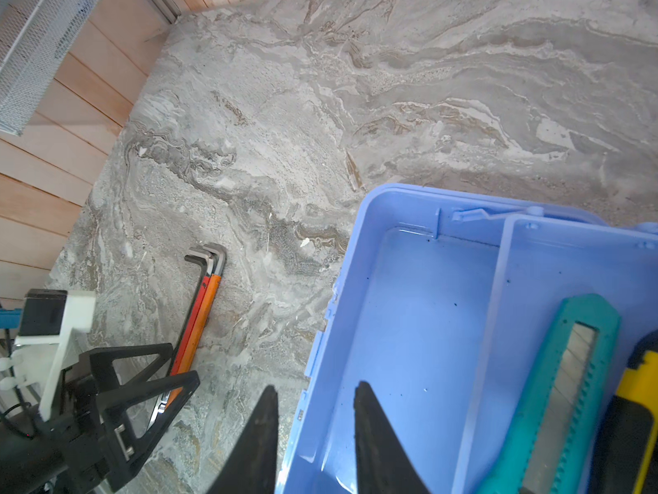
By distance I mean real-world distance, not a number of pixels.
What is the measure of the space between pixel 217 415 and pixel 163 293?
0.562 ft

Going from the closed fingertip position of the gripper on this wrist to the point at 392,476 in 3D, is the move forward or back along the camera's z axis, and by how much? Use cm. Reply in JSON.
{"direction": "back", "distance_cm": 3.5}

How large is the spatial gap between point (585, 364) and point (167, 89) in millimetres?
663

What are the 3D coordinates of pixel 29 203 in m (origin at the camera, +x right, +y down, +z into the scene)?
(-0.573, -0.078, 0.485)

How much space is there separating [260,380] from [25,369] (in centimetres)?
19.4

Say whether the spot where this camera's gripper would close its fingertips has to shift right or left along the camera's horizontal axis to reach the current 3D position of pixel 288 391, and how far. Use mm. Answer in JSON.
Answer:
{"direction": "left", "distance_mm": 34}

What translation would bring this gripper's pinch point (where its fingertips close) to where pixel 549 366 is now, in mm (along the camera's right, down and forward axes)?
(121, 9, 57)

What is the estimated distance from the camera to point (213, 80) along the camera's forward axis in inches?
18.24

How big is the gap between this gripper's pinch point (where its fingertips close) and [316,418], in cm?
14.3

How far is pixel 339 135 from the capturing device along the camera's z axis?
34.3 cm

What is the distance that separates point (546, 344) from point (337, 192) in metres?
0.23

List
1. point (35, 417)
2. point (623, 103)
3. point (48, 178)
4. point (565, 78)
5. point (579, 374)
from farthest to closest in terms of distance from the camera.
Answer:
point (48, 178)
point (565, 78)
point (623, 103)
point (35, 417)
point (579, 374)

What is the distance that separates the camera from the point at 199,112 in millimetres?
453

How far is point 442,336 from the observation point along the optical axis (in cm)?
24.4

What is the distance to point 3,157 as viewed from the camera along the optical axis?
439 millimetres

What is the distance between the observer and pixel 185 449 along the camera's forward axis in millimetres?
295

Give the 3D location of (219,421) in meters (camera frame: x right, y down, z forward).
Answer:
(-0.118, 0.175, 0.291)

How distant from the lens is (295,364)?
28.1 cm

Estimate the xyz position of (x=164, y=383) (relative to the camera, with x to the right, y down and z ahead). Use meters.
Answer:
(-0.144, 0.111, 0.232)

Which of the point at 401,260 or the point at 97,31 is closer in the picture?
the point at 401,260

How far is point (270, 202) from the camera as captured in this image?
0.35m

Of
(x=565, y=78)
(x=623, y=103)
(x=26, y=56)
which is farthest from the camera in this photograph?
(x=26, y=56)

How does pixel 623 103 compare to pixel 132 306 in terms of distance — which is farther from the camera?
pixel 132 306

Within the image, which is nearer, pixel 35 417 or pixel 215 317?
pixel 35 417

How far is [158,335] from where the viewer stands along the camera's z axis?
351mm

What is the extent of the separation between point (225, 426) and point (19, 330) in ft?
0.64

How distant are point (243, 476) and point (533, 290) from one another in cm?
17.9
